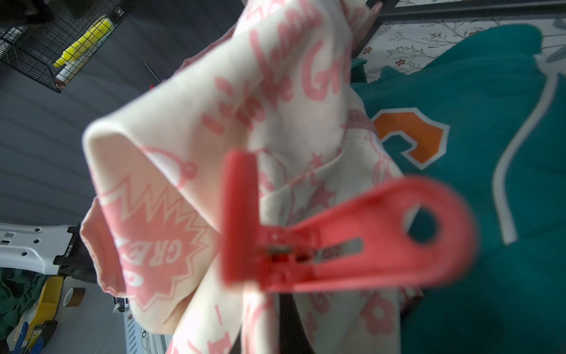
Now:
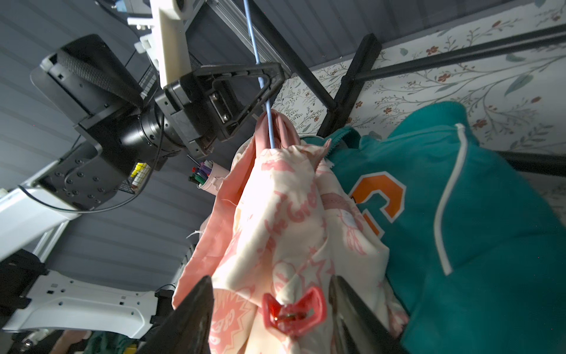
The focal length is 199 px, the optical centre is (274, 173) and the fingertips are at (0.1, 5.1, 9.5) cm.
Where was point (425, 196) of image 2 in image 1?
[483, 139]
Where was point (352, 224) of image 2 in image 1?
[384, 153]
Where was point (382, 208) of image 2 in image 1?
[405, 152]
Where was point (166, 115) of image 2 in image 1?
out of view
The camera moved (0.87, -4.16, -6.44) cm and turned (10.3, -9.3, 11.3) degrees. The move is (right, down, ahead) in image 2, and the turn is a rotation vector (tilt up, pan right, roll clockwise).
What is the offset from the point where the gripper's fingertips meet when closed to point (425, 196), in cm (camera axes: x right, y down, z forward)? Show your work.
Match in image 1: (483, 139)
Lens distortion: small
Corrected for the turn = (483, 139) rotated by (-10.3, 9.3, -11.3) degrees = (545, 121)
Shift in x = 545 - 425 = 120 px
Pixels from centre = 545 - 274 = 271 px
Depth = (focal length × move right - pixels from centre × move ahead) / shift = (199 × 0.87 - 271 × (-6.44)) / 120 = (173.13 - (-1745.24)) / 120 = 1918.37 / 120 = 16.0 cm
Right of the camera ≈ 12.2 cm
Down from the camera ≈ 1.7 cm
Offset = (right, down, depth) - fingertips = (12.2, 1.7, 16.0) - (0.1, 5.1, 9.5) = (12.1, -3.4, 6.5) cm
Between the fingers? no
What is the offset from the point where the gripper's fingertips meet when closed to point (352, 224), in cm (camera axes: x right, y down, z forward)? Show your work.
Match in image 1: (384, 153)
Lens distortion: small
Corrected for the turn = (384, 153) rotated by (-10.3, 9.3, -11.3) degrees = (426, 162)
Shift in x = 426 - 352 = 74 px
Pixels from centre = 426 - 274 = 152 px
Depth = (focal length × move right - pixels from centre × move ahead) / shift = (199 × 0.87 - 152 × (-6.44)) / 74 = (173.13 - (-978.88)) / 74 = 1152.01 / 74 = 15.6 cm
Right of the camera ≈ 6.1 cm
Down from the camera ≈ 3.7 cm
Offset = (right, down, depth) - fingertips = (6.1, 3.7, 15.6) - (0.1, 5.1, 9.5) = (6.0, -1.4, 6.1) cm
Between the fingers? no
